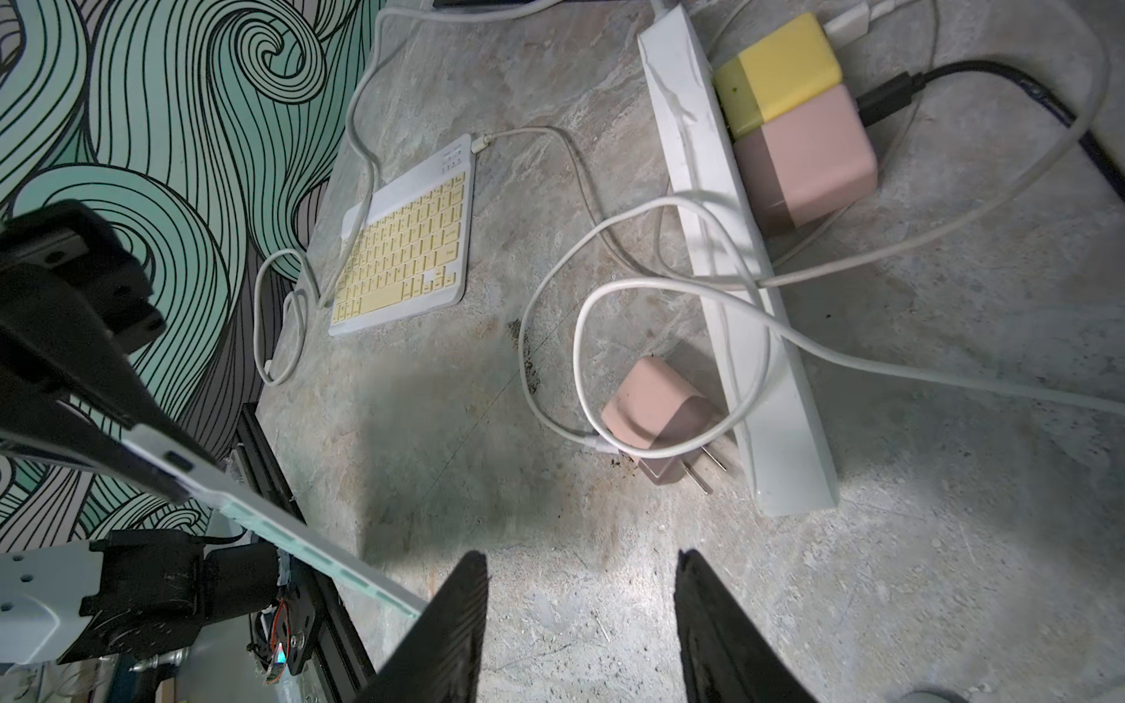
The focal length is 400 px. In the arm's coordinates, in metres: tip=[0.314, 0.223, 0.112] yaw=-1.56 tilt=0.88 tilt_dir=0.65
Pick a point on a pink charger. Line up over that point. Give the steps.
Pink charger: at (651, 414)
Where the gripper would land: (716, 509)
Gap right in the picture ≈ -0.018 m
Gap up in the picture ≈ 0.040 m
Picture right, in the arm's axes = (cos(yaw), sin(yaw)) = (cos(-1.56), sin(-1.56)) = (0.011, -1.000)
Picture up, in the arm's axes = (-sin(yaw), cos(yaw)) = (1.000, 0.011)
Move = gap right * picture right + gap up * picture up = -0.018 * (0.011, -1.000) + 0.040 * (1.000, 0.011) = (0.040, 0.018) m
New position = tip + move = (0.314, 0.223) + (0.040, 0.018) = (0.354, 0.241) m
Length of the move = sqrt(0.040^2 + 0.018^2) = 0.044 m
Lined up already (within 0.02 m)? 0.044 >= 0.02, so no
